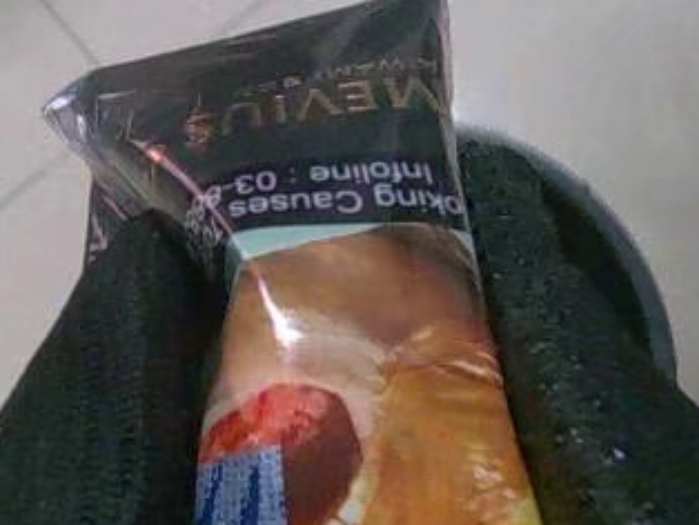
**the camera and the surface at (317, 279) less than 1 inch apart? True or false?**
false

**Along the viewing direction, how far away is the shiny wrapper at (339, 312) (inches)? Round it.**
3 inches

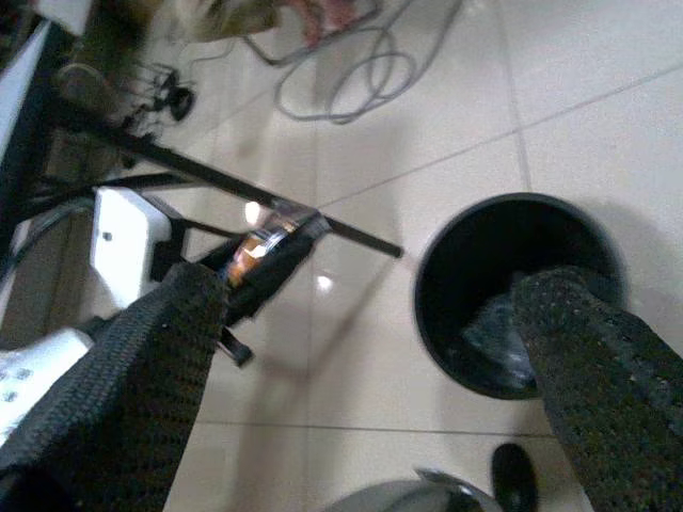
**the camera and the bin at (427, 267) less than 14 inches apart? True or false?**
false

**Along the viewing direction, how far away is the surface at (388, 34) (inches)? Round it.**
43 inches

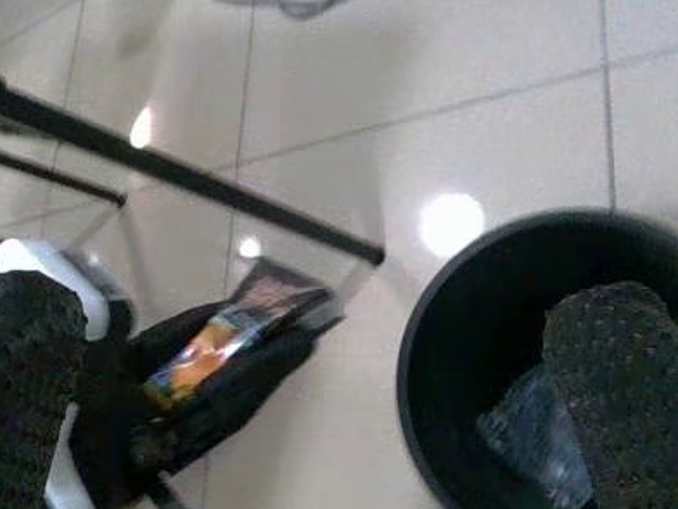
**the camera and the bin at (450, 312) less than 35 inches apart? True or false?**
true

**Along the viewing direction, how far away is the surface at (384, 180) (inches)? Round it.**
36 inches

